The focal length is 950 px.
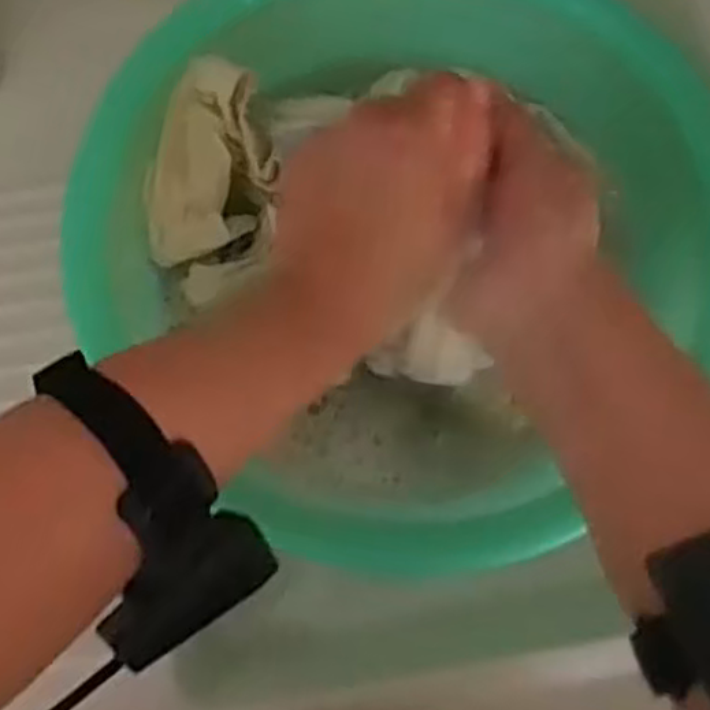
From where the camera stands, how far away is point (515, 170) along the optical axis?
418 mm

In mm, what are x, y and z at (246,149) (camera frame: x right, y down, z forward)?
(-63, -121, 545)

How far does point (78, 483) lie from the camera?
32.3 cm

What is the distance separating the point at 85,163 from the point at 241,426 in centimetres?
19.8

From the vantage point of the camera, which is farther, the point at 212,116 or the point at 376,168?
the point at 212,116

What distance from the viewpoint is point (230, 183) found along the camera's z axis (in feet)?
1.79

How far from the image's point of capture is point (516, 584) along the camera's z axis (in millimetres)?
494

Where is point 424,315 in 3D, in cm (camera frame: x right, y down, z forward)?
(3.2, -1.9, 43.9)

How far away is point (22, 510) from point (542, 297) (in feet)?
0.70

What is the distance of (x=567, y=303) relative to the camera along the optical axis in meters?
0.38

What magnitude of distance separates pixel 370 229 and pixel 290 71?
0.28 meters

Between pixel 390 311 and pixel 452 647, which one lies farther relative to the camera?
pixel 452 647

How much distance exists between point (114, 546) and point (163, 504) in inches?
0.86

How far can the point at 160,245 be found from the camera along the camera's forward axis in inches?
20.96

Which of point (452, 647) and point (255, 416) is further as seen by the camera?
point (452, 647)

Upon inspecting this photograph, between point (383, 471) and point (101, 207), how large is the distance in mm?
211

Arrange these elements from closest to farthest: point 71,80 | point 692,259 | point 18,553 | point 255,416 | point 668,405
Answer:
point 18,553, point 668,405, point 255,416, point 692,259, point 71,80

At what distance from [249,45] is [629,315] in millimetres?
356

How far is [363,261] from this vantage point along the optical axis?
402 mm

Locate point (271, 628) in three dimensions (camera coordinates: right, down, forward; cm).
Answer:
(-4.4, 14.0, 51.0)

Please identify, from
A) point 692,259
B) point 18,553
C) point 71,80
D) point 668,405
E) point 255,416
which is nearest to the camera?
point 18,553

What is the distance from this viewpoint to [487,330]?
40.4 centimetres

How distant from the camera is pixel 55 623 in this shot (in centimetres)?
32.2
